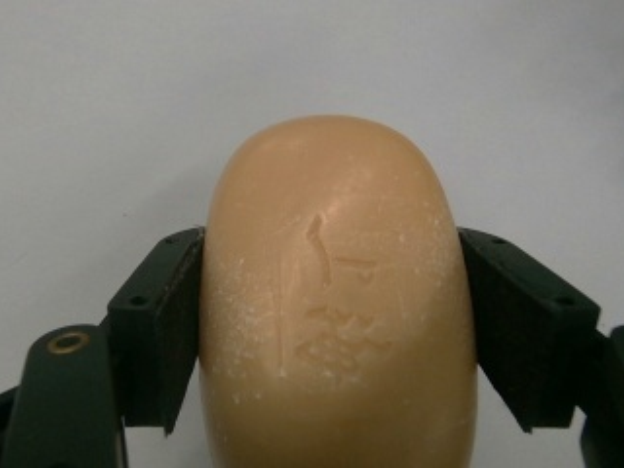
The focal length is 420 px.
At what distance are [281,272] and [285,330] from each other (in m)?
0.011

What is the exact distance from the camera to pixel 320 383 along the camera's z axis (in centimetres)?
7.1

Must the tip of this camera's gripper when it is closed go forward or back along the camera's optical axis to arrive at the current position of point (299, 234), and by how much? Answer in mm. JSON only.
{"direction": "back", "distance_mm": 33}

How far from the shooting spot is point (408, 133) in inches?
6.92

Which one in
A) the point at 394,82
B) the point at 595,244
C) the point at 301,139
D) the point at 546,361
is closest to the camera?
the point at 546,361

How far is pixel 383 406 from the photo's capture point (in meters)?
0.072

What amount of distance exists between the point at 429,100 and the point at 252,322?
144 millimetres

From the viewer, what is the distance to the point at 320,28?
19.8 cm

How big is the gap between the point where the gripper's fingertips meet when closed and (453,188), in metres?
0.078

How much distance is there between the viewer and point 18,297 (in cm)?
13.6

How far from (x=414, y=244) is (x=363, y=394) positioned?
0.029 meters

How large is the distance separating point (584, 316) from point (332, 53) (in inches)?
6.24

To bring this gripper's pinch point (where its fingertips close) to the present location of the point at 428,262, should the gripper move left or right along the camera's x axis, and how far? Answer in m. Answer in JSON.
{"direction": "right", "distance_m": 0.019}

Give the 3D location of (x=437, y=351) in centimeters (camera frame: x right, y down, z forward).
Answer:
(2.2, 2.1, 7.7)

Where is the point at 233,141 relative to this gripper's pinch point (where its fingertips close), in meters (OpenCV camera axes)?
(-0.035, -0.044, 0.055)

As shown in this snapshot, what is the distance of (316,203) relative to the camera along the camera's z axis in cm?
8.2

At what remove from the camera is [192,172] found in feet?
0.528

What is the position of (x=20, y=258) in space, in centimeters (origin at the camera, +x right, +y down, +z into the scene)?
(-10.3, 0.9, 14.2)

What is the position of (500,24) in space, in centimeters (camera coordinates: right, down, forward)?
(8.9, -10.0, 20.6)

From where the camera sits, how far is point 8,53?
0.180 m

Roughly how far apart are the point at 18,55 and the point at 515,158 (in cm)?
21.9

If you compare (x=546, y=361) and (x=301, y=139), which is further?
(x=301, y=139)

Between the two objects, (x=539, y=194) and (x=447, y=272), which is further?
(x=539, y=194)

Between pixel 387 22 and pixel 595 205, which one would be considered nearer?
pixel 595 205

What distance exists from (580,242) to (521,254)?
0.300 feet

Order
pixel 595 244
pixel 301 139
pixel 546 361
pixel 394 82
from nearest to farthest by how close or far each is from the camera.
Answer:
pixel 546 361, pixel 301 139, pixel 595 244, pixel 394 82

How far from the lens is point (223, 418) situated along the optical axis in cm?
7.5
